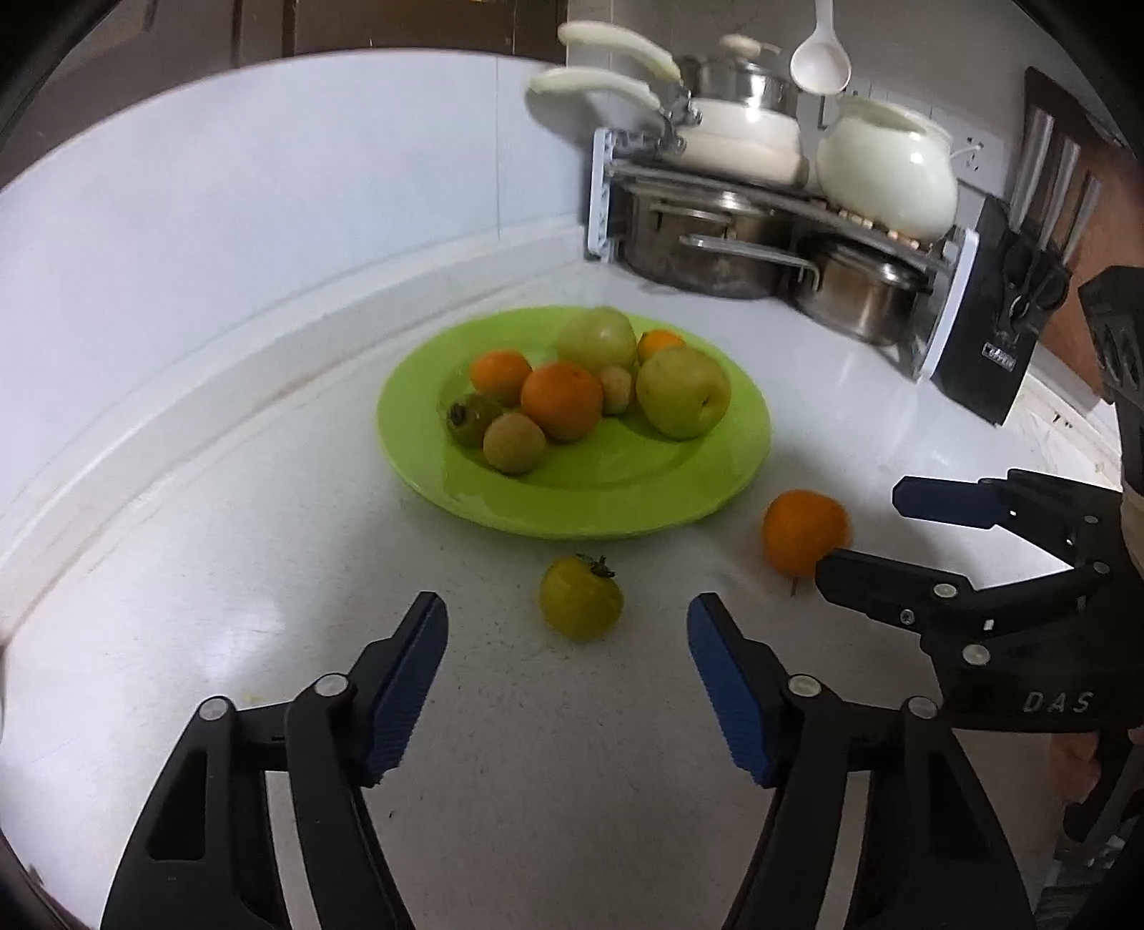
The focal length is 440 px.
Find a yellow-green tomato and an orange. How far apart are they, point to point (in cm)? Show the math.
Yellow-green tomato: at (581, 599), depth ≈ 14.1 cm
Orange: at (562, 395), depth ≈ 20.4 cm
Gap across the image ≈ 8.0 cm
Depth gap = 20.4 - 14.1 = 6.3 cm
Total distance = √(gap across the image² + depth gap²) = √(8.0² + 6.3²) = 10.2 cm
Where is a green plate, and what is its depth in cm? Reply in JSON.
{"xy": [625, 479], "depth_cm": 20.6}
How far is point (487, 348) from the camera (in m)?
0.282
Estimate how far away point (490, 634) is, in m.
0.154
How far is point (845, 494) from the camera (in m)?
0.211
